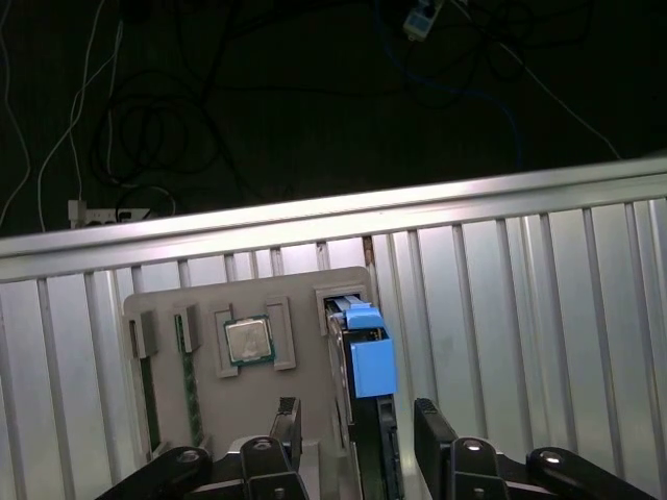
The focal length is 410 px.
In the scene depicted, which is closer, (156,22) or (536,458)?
(536,458)

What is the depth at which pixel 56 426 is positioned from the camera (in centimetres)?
34.6

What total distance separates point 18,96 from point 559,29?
5.201 feet

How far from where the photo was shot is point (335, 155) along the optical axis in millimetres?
1181

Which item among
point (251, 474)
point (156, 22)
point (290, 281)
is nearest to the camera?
point (251, 474)

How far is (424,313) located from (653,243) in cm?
21.8

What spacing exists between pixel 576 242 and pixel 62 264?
0.449 meters

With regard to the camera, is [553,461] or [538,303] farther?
[538,303]

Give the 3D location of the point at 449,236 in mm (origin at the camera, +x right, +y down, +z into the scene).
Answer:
(101, -16, 360)

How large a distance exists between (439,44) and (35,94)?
1.171m

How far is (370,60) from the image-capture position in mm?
1181

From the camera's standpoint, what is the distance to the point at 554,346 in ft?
1.191

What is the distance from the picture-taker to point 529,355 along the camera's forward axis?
14.26 inches

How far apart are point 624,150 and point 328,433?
4.314ft

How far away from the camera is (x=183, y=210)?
1171 mm

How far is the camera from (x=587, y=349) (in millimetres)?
364

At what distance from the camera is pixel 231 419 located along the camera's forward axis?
0.343m

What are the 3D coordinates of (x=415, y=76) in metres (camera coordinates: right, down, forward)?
(0.237, -0.518, 1.187)

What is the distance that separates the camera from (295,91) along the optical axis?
1175 mm

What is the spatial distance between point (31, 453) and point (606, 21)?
161.9 cm

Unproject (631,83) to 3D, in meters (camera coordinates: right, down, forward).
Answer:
(0.887, -0.512, 1.215)

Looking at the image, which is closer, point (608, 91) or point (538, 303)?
point (538, 303)

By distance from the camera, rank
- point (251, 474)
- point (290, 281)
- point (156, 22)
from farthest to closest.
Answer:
1. point (156, 22)
2. point (290, 281)
3. point (251, 474)
